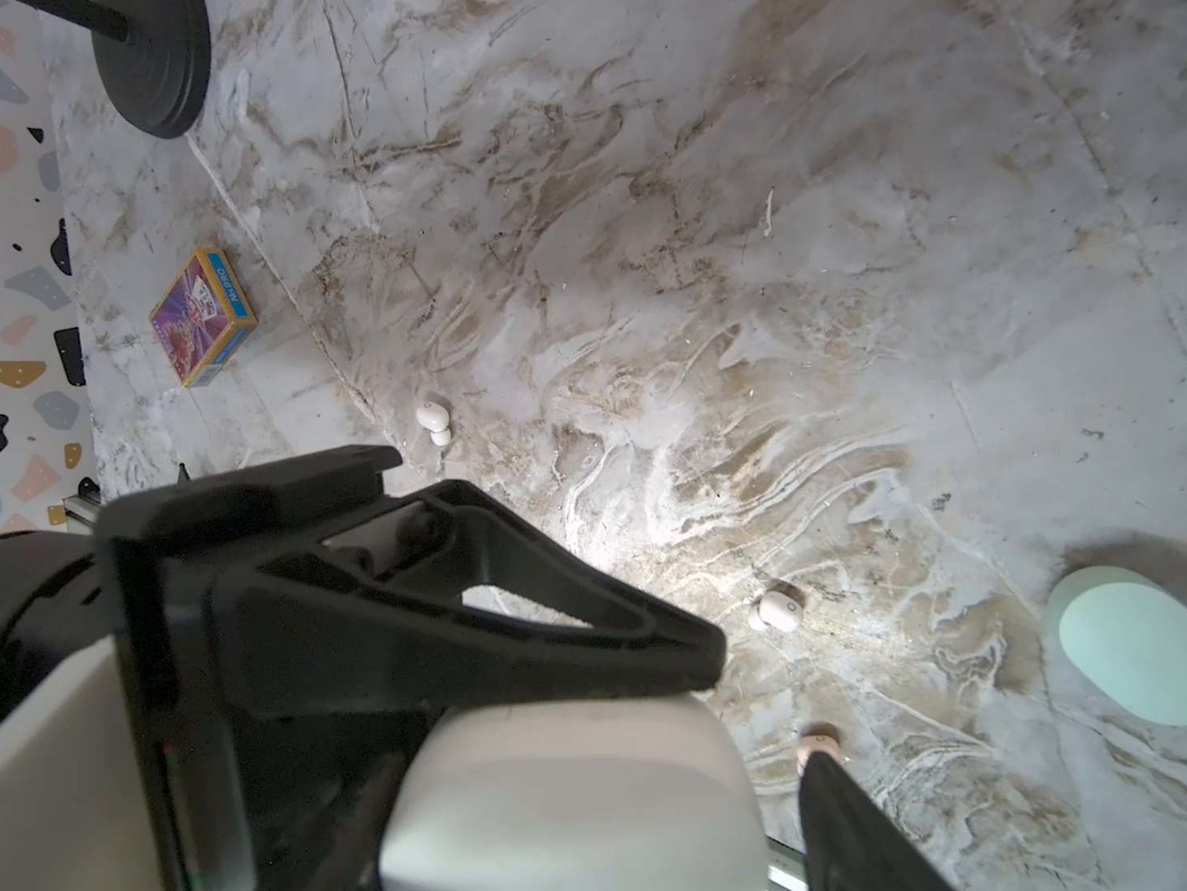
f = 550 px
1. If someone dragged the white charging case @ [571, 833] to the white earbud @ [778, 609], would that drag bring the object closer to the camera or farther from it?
farther
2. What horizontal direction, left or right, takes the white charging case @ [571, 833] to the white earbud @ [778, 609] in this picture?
right
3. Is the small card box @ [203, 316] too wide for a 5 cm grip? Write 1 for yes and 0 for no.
1
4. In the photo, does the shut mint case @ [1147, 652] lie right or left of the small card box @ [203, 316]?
right
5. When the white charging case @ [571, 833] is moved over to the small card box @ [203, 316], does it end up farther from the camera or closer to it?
farther
